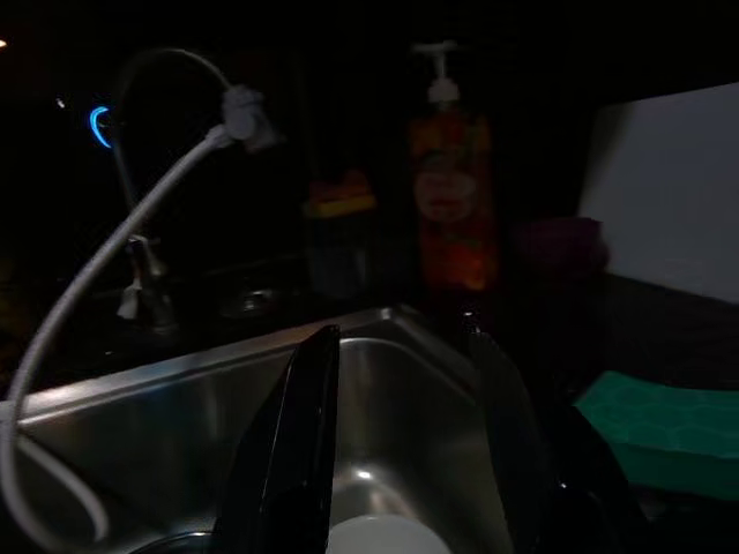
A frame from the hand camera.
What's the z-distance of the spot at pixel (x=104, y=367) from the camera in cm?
46.6 cm
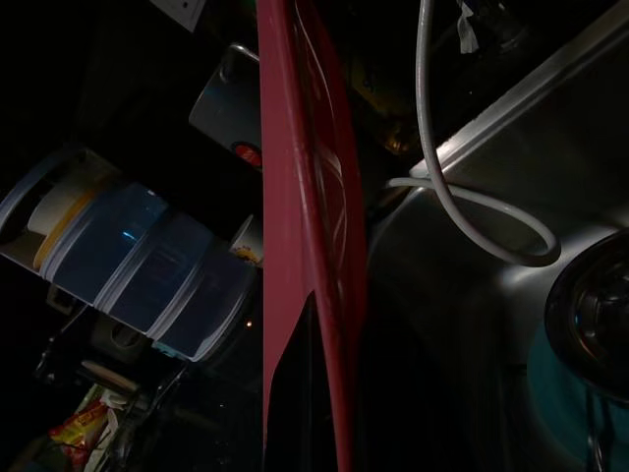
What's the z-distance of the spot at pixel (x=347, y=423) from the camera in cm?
6.1 cm
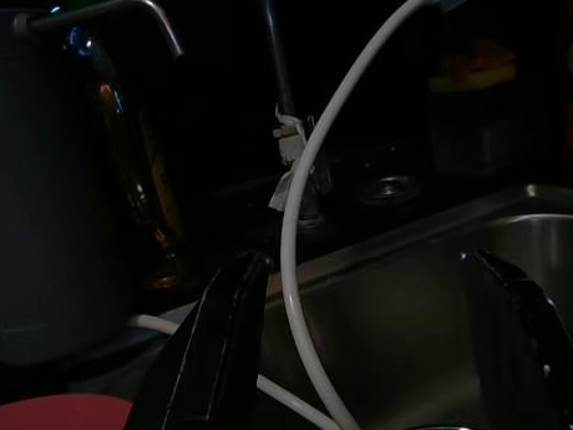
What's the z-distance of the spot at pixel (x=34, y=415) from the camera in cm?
28.8 cm
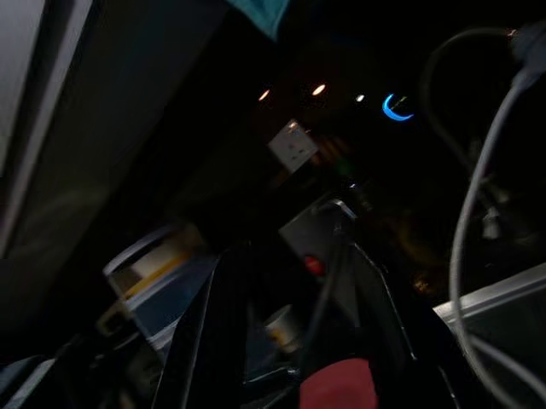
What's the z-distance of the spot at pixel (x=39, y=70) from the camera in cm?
51.1 cm
